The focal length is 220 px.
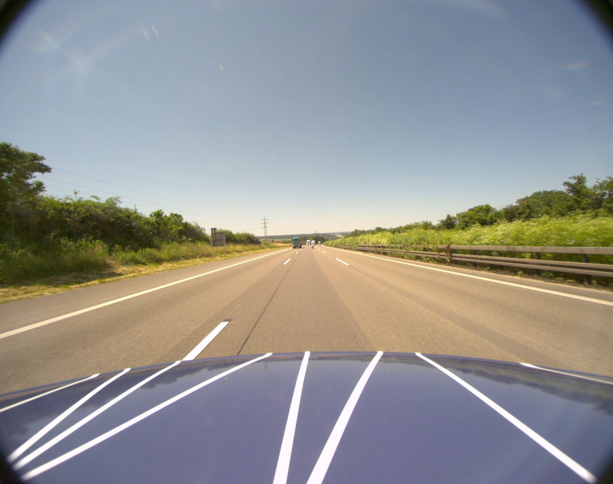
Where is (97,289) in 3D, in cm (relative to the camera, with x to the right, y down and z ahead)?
(-885, 191, 904)

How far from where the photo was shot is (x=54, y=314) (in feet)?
19.0

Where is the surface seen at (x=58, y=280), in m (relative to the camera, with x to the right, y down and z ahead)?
(-12.51, 1.80, 10.80)

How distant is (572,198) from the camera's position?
29012 millimetres

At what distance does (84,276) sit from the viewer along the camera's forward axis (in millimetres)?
11987

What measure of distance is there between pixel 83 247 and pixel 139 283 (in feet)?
26.9

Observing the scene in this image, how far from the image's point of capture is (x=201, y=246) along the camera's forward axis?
27.4m

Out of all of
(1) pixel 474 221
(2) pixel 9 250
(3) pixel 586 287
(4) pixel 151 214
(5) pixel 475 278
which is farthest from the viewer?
(1) pixel 474 221

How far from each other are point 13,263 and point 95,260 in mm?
3512

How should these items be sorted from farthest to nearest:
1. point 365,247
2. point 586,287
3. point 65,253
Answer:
point 365,247, point 65,253, point 586,287

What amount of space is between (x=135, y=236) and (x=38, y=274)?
30.8ft

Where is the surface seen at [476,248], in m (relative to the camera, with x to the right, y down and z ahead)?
(7.95, 0.20, 10.13)

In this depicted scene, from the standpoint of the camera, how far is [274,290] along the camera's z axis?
7.78 m

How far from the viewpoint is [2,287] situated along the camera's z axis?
8.89 meters

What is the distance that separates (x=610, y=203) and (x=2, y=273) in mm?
49948

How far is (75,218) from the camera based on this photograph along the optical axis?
1525 centimetres

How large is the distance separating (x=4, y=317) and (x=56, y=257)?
847 centimetres

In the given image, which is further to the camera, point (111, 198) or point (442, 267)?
point (111, 198)

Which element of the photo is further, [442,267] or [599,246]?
[442,267]

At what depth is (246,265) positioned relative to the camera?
1741 centimetres

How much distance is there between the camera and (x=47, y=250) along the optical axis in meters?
12.3

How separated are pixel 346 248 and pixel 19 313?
41003 millimetres

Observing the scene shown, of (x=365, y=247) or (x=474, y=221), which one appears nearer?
(x=365, y=247)
